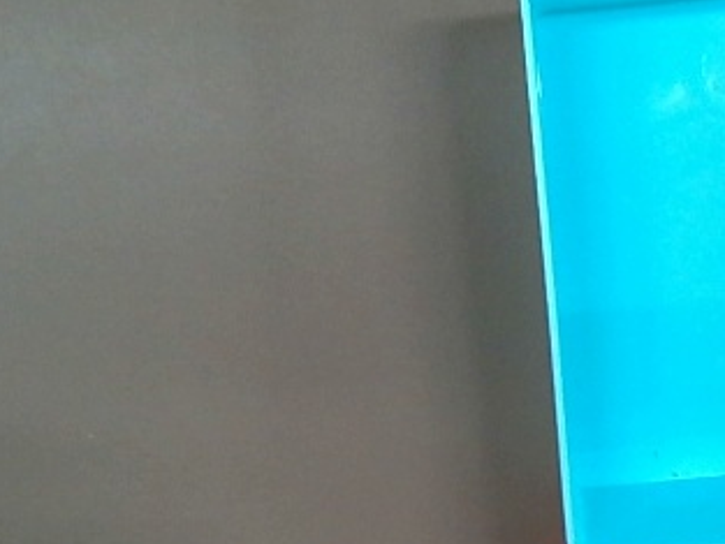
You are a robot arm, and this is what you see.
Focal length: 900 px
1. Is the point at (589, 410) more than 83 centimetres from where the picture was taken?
Nope.
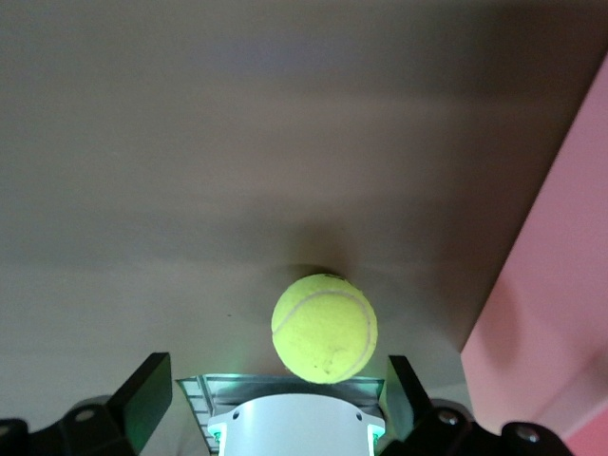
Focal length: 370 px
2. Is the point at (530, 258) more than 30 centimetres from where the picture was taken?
Nope.
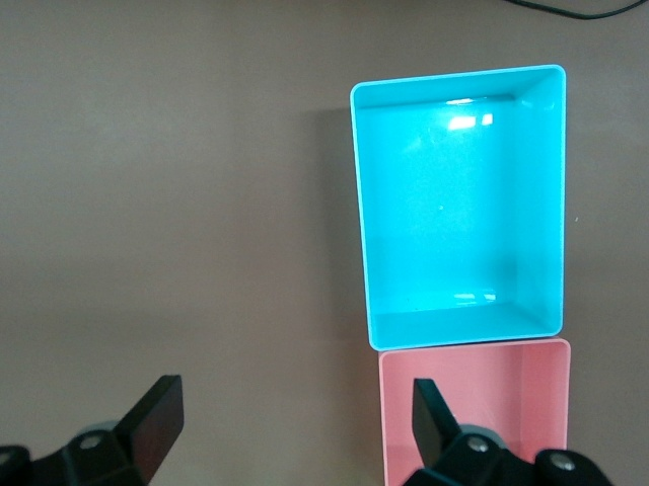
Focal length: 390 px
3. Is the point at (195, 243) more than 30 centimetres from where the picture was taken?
Yep.
